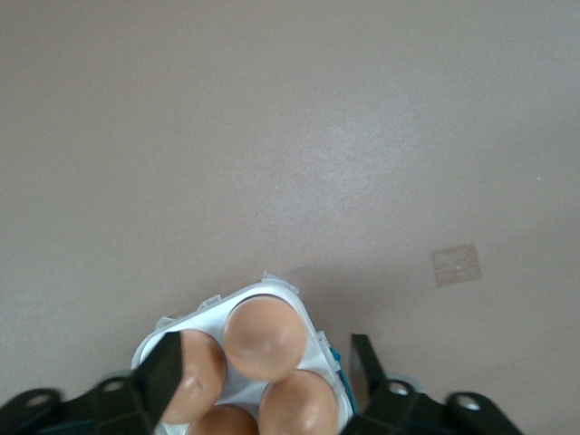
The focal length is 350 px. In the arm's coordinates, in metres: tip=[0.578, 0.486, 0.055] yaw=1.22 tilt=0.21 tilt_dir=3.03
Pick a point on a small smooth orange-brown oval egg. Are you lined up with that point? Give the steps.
Small smooth orange-brown oval egg: at (265, 330)
Spot straight below the gripper: (269, 346)
Error right in the picture ≈ -0.002 m
Error up in the picture ≈ 0.007 m
Picture right, in the arm's axes = (cos(yaw), sin(yaw)) = (cos(1.22), sin(1.22)) = (0.344, 0.939)
Picture up, in the arm's axes = (-sin(yaw), cos(yaw)) = (-0.939, 0.344)
Move = error right · picture right + error up · picture up = -0.002 · (0.344, 0.939) + 0.007 · (-0.939, 0.344) = (-0.007, 0.001) m
Target = tip + move = (0.578, 0.486) + (-0.007, 0.001) = (0.571, 0.487) m
Length of the move = √((-0.007)² + 0.001²) = 0.007 m
Lined up (within 0.02 m)? 0.007 < 0.02, so yes
